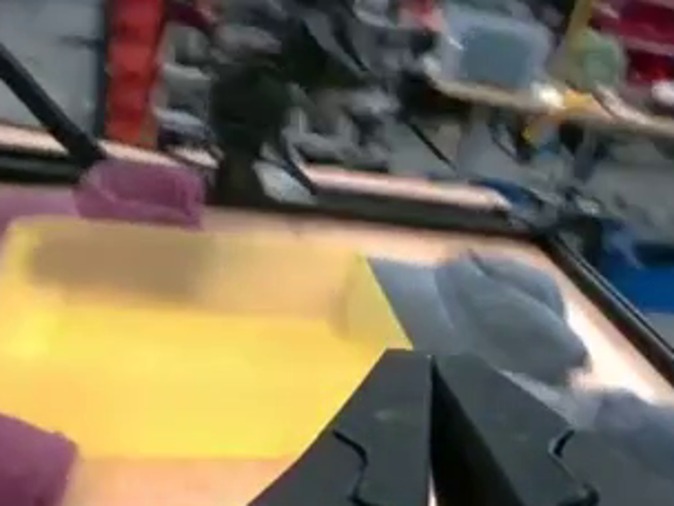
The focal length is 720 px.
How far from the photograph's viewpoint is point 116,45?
2.46m

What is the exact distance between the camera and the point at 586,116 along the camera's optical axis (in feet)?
7.70

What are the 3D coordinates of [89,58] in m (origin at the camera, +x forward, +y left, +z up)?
(2.500, 0.859, 0.676)

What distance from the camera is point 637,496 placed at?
0.06m

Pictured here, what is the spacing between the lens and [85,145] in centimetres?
73.5

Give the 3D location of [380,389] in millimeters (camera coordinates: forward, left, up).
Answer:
(86, -5, -16)

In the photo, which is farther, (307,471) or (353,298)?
(353,298)

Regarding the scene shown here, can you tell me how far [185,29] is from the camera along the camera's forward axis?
243.7cm

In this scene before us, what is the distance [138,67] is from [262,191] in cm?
191.5

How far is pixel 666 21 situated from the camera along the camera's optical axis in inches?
145.27

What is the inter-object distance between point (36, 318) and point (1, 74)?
0.30m

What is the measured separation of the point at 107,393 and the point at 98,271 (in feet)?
0.55

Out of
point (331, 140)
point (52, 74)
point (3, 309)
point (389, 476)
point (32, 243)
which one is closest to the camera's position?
point (389, 476)

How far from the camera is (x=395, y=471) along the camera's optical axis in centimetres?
6.6

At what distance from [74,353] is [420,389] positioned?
1.464 ft

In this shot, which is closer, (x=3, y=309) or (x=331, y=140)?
(x=3, y=309)

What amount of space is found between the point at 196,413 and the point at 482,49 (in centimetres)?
206.4

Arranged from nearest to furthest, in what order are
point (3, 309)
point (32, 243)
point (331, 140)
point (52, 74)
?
point (3, 309) < point (32, 243) < point (331, 140) < point (52, 74)

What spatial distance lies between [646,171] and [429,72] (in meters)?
2.00

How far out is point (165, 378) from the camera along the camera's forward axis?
0.39 meters

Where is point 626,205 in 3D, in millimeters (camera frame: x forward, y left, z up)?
(3639, -1492, 246)

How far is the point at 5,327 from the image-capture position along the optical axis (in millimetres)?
445

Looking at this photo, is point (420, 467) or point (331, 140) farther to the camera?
point (331, 140)
